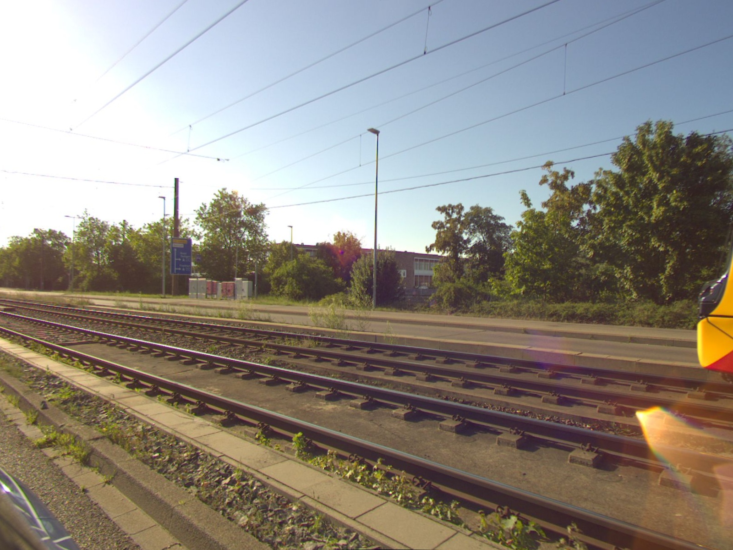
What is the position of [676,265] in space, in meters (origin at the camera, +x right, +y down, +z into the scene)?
(9.08, -0.29, 13.00)

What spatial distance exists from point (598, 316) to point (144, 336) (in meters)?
14.3

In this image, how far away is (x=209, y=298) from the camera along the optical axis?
37905 mm

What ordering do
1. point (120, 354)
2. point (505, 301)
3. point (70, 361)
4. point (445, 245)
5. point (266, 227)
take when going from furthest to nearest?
point (266, 227) → point (445, 245) → point (505, 301) → point (120, 354) → point (70, 361)

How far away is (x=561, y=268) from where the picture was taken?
678 inches

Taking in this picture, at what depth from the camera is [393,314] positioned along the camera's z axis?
20.8 metres

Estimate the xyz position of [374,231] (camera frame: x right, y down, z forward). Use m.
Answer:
(0.38, -2.04, 22.26)

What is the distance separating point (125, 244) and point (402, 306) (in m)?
68.1

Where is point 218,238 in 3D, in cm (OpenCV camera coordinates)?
(-2084, -498, 6553)

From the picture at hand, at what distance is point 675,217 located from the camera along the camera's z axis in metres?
12.9

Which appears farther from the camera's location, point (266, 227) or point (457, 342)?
point (266, 227)

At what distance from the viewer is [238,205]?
6456 centimetres

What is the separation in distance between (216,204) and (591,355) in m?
55.7

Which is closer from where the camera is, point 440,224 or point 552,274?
point 552,274

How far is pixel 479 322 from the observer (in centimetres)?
1667

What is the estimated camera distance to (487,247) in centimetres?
4091

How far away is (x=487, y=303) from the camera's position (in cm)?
1865

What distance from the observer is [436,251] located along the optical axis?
43.2m

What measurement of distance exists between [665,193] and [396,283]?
1251cm

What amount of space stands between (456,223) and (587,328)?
29.1 metres

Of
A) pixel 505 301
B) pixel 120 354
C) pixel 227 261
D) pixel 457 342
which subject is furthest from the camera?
pixel 227 261

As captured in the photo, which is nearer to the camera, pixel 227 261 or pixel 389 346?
pixel 389 346

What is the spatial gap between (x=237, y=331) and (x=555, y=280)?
36.9ft
